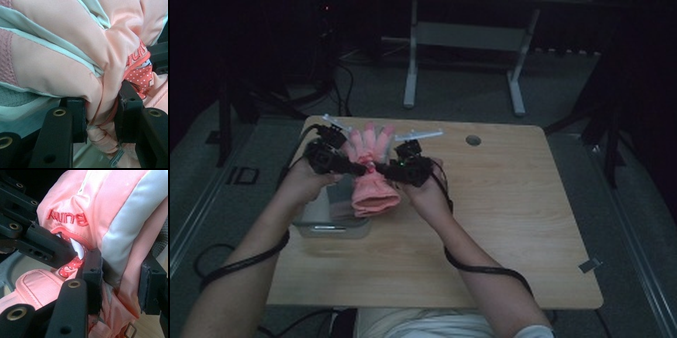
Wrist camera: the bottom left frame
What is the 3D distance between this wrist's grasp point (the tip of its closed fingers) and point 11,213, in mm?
94

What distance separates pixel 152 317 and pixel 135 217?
209 millimetres

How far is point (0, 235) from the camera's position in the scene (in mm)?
94

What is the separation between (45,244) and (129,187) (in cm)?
5.5

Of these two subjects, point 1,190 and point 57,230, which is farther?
point 1,190

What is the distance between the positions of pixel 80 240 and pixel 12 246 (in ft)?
0.144

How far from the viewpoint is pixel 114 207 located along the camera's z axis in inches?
2.85

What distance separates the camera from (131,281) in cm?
8.4

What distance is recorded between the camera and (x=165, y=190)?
0.063m

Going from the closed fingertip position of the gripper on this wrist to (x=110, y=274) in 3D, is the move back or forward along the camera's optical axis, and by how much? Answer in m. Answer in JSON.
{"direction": "back", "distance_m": 0.022}

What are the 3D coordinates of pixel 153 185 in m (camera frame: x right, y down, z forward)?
(0.030, -0.029, 0.061)

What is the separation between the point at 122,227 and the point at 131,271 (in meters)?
0.026

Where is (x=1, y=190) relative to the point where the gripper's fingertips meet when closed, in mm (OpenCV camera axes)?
(-85, -56, 14)

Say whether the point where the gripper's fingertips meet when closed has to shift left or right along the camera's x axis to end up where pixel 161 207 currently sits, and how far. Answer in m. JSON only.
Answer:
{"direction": "right", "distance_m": 0.017}

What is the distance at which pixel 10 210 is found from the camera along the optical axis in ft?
0.437

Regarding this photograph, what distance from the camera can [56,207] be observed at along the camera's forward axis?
99 millimetres

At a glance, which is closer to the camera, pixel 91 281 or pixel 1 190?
pixel 91 281

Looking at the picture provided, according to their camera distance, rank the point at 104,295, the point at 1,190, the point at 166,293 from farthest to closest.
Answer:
the point at 1,190 > the point at 104,295 > the point at 166,293

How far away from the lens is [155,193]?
63mm

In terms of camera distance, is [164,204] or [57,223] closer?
[164,204]

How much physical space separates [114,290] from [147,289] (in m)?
0.023

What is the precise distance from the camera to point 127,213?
0.070 m

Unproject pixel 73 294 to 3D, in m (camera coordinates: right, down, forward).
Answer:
(-0.004, 0.016, 0.062)

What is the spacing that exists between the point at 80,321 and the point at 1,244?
0.235ft

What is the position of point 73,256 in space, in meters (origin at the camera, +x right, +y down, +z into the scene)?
(-0.006, 0.002, 0.098)

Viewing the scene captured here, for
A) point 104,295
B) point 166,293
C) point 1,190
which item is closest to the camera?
point 166,293

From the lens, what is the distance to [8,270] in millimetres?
279
